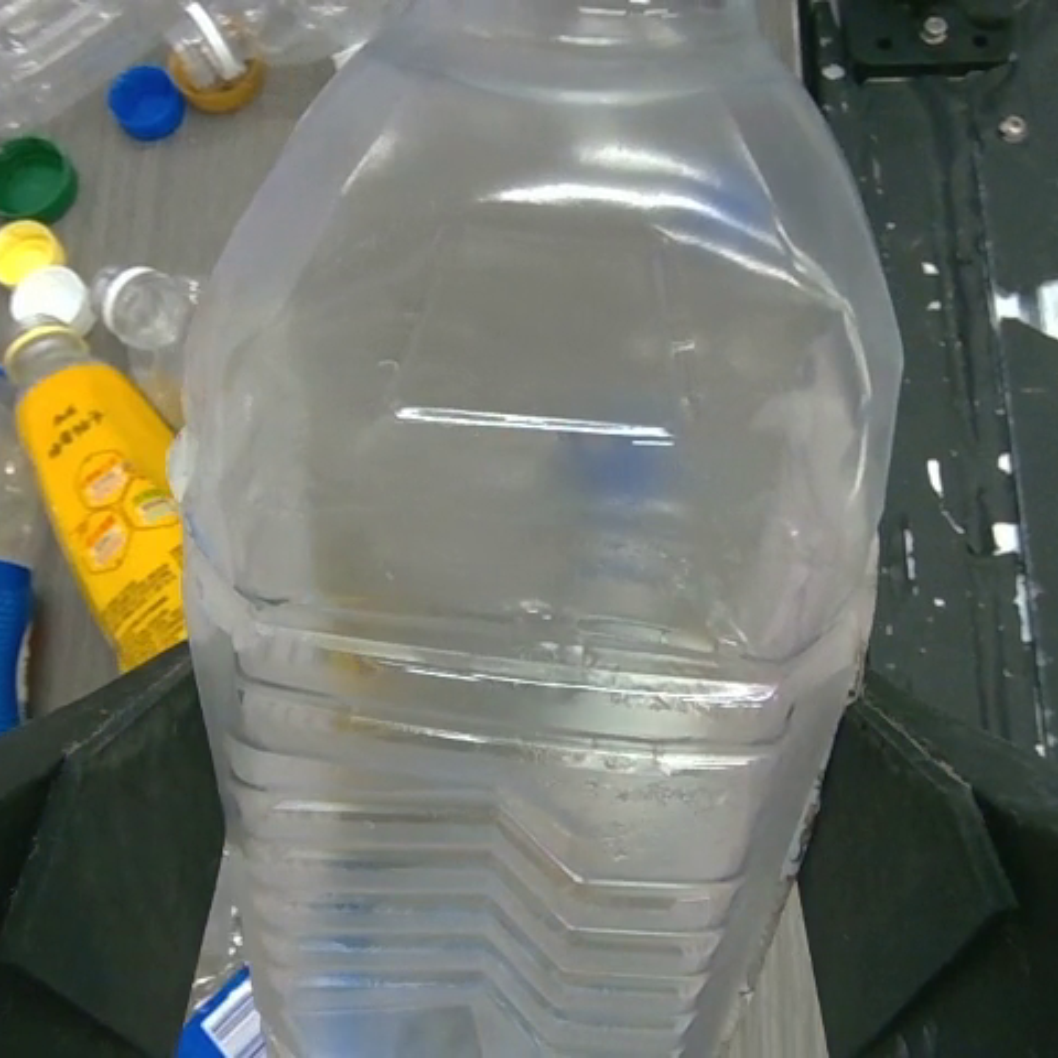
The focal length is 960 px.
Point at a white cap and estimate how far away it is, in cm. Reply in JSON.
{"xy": [47, 296], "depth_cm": 39.1}
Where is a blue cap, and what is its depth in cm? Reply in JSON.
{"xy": [144, 93], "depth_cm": 42.4}
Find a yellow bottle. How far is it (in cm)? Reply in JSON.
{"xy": [93, 430], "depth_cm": 33.1}
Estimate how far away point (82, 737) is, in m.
0.10
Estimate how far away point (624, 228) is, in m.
0.08
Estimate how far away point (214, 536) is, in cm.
9.5
